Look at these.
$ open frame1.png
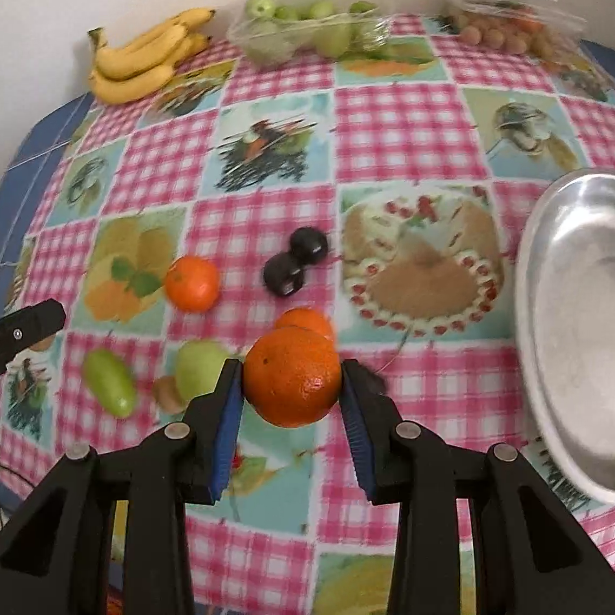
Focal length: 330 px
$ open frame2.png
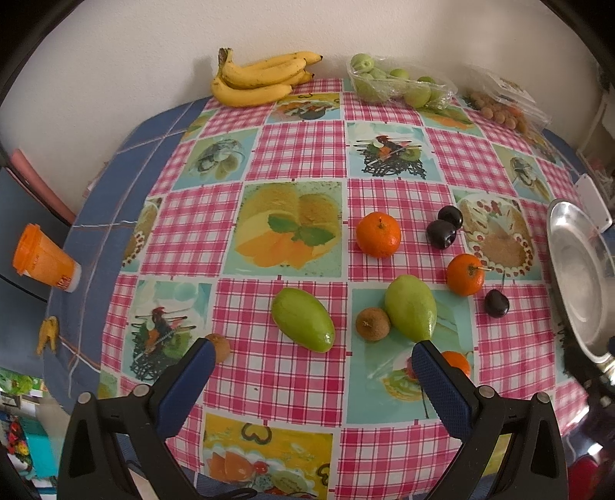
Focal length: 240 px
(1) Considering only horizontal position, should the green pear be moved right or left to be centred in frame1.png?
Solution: right
